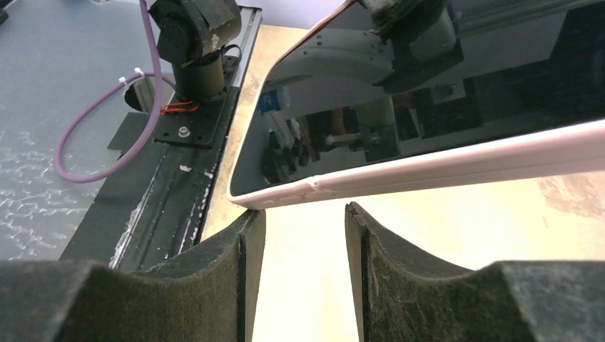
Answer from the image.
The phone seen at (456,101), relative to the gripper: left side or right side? right
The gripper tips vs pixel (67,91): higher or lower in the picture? lower
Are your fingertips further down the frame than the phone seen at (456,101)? yes
